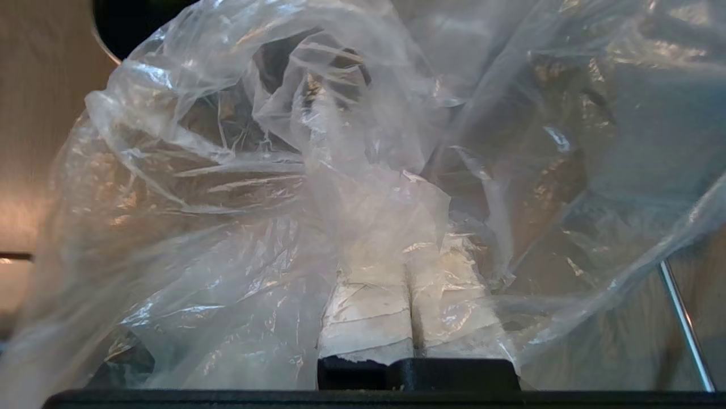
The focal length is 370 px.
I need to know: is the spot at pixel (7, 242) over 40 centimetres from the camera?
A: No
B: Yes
B: Yes
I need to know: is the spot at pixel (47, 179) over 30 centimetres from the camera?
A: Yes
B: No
A: Yes
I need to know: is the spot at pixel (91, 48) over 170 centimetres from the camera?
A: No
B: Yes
A: No
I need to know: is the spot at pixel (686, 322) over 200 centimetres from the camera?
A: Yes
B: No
B: No
